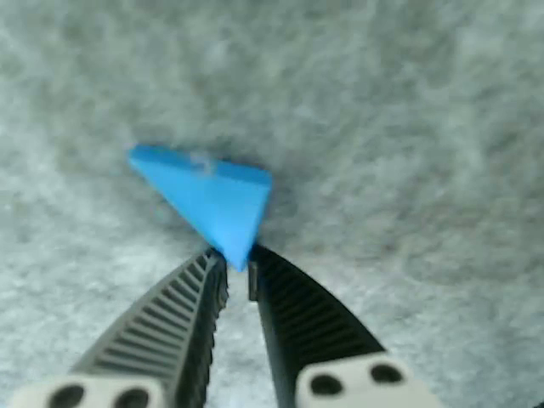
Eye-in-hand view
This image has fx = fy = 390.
the surface at (123, 42) ↔ the blue triangle near (208, 194) distance:
3.7 cm
farther from lens, the surface at (337, 383) or the blue triangle near (208, 194):
The blue triangle near (208, 194)
direct distance the surface at (485, 21)–the surface at (337, 383):
8.1 cm
the surface at (413, 240) camera distance:
11.6 cm
the surface at (485, 21) distance from viewpoint:
8.4 cm
